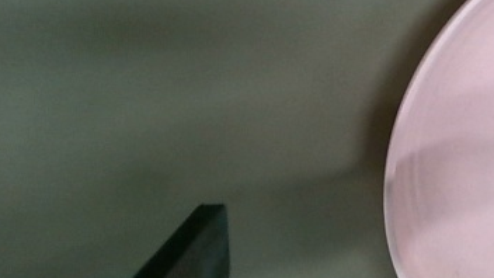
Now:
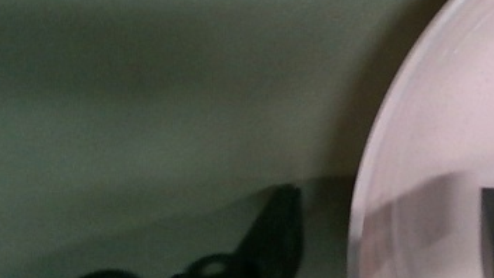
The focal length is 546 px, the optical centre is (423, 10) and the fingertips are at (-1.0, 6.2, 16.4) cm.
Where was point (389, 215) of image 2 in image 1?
[412, 163]
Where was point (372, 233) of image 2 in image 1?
[401, 175]
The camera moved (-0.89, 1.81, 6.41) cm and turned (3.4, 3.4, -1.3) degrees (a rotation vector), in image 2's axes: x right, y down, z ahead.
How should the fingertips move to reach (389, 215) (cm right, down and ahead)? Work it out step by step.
Same point in image 1: (412, 163)
Lens distortion: small, but the parallax is too slight for a reliable depth
Depth by eye ≈ 16.1 cm
Right of the camera = (x - centre x) * depth / focal length = (389 - 423) * 16.1 / 546 = -1.0 cm
Down from the camera = (y - centre y) * depth / focal length = (215 - 10) * 16.1 / 546 = 6.0 cm
From the fingertips = (right, down, depth) - fingertips = (-1.0, 6.0, 16.1) - (-1.0, 6.2, 16.4) = (0.0, -0.2, -0.3) cm
Between the fingers? yes
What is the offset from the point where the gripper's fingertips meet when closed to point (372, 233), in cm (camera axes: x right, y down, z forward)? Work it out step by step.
Same point in image 1: (401, 175)
Lens distortion: small, but the parallax is too slight for a reliable depth
Depth by eye ≈ 15.4 cm
Right of the camera = (x - centre x) * depth / focal length = (372 - 423) * 15.4 / 546 = -1.4 cm
Down from the camera = (y - centre y) * depth / focal length = (233 - 10) * 15.4 / 546 = 6.3 cm
From the fingertips = (right, down, depth) - fingertips = (-1.4, 6.3, 15.4) - (-1.0, 6.2, 16.4) = (-0.4, 0.1, -1.0) cm
Between the fingers? yes
